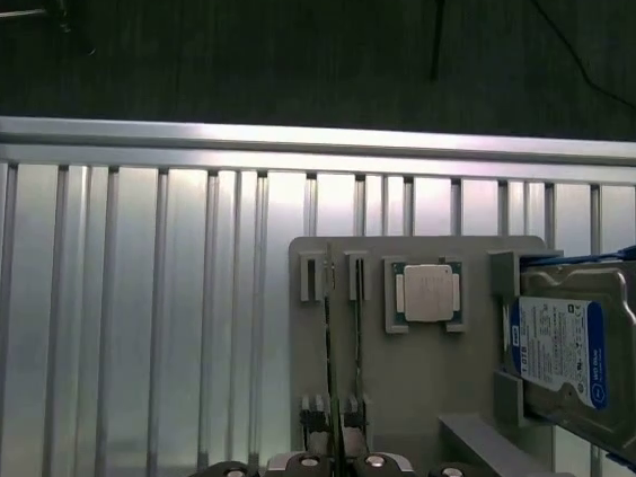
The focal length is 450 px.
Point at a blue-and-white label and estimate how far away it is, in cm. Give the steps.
Pixel: (556, 334)
Opposite edges: (558, 299), (558, 389)
Size in the image = 389 - 299 = 90 px
True size: about 5.6 cm
Distance = focal length * true size / size in the image = 450 * 5.6 / 90 = 28.0 cm
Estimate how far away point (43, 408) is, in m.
0.34
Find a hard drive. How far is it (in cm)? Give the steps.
Pixel: (589, 342)
Opposite edges: (589, 258), (589, 440)
Size in the image = 440 - 258 = 182 px
True size: about 10.2 cm
Distance = focal length * true size / size in the image = 450 * 10.2 / 182 = 25.2 cm
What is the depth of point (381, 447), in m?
0.34
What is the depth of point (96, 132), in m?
0.35
